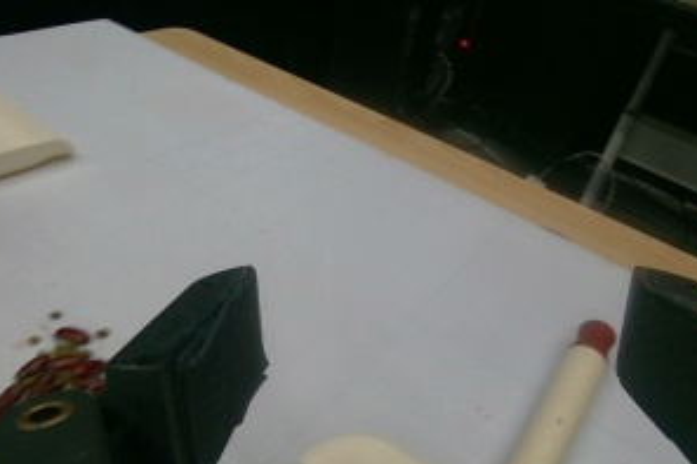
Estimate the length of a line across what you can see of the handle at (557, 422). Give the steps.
Actual size ≈ 2.1 cm
Edges: (537, 412), (575, 431)
Size in pixels = √((575 − 537)² + (431 − 412)²) = 42 px
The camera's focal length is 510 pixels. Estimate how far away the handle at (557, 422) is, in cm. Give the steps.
Distance = focal length × actual size / size in pixels = 510 × 2.1 / 42 = 25.5 cm
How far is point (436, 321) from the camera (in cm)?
30.6
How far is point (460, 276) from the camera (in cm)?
34.0
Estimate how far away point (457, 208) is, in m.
0.401
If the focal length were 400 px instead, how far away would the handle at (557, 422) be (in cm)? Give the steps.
Distance = focal length × actual size / size in pixels = 400 × 2.1 / 42 = 20.0 cm
